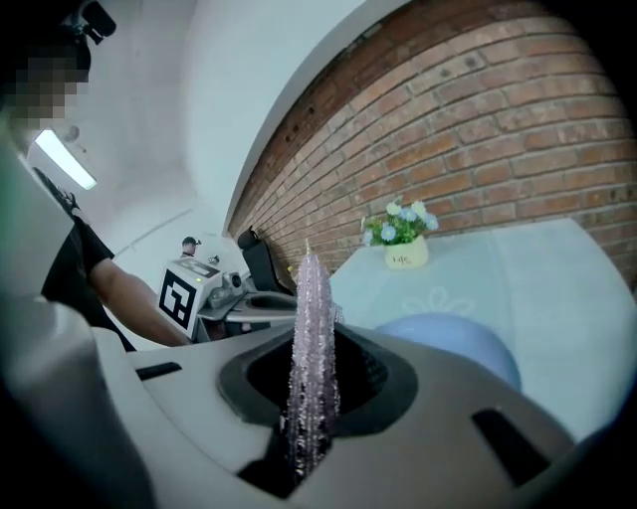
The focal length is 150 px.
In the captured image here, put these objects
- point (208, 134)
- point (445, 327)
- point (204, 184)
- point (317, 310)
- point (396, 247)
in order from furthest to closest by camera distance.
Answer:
1. point (204, 184)
2. point (208, 134)
3. point (396, 247)
4. point (445, 327)
5. point (317, 310)

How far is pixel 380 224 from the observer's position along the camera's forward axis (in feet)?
1.220

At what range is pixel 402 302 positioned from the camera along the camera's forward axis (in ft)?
0.961

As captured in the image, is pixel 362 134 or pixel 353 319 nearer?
pixel 353 319

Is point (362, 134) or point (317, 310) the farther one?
point (362, 134)

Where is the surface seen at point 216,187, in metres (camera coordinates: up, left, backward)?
(0.617, 0.993, -1.218)

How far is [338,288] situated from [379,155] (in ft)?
1.490

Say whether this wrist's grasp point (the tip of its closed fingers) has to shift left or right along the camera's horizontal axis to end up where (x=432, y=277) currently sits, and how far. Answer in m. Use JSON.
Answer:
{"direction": "right", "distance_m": 0.266}

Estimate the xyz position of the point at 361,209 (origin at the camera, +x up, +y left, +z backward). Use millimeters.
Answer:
(171, -165, -583)

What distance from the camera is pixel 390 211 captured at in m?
0.350

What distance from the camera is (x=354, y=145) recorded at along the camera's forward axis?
17.99 inches

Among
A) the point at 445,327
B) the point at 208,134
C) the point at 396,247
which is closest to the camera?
the point at 445,327

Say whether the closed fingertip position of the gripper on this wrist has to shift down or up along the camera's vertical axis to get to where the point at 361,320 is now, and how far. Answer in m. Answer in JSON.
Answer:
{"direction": "down", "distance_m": 0.098}

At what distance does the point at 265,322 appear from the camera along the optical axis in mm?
148

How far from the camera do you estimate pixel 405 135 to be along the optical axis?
0.343 m

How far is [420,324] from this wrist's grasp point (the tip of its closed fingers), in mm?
207

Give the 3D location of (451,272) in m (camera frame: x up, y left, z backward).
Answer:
(-0.048, -0.296, -0.278)

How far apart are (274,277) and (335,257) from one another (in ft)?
2.121

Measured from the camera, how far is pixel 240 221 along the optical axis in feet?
5.389

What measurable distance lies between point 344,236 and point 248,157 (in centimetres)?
64.5

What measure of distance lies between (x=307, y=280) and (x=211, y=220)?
3.072 meters

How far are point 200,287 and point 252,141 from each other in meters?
0.720

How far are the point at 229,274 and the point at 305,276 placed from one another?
5.74 inches

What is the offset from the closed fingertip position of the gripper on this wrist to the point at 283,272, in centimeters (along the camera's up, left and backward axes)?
(-16.4, 37.5, -141.5)

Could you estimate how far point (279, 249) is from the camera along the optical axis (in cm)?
128.9

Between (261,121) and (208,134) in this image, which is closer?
(261,121)

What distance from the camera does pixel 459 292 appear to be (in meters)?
0.226
